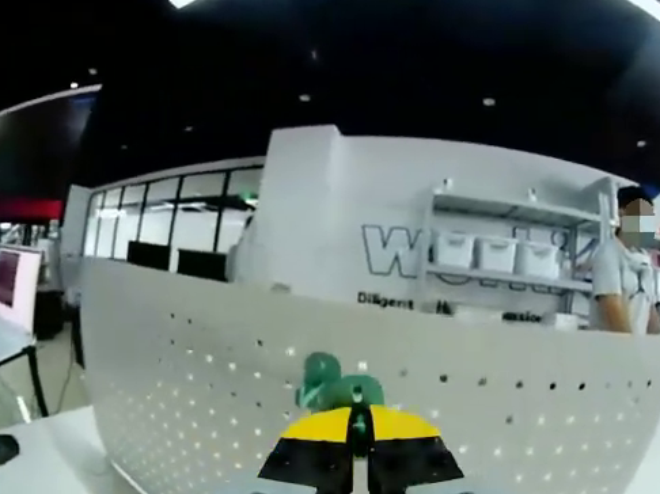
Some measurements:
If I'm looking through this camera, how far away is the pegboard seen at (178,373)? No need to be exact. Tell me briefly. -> 9 inches or so.
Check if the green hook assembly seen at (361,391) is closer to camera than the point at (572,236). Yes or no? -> Yes.
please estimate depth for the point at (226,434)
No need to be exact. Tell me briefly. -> 8 inches.
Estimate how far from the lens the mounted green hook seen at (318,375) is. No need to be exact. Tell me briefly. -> Estimated at 7 inches.
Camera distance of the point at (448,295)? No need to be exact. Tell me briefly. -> 93 inches.
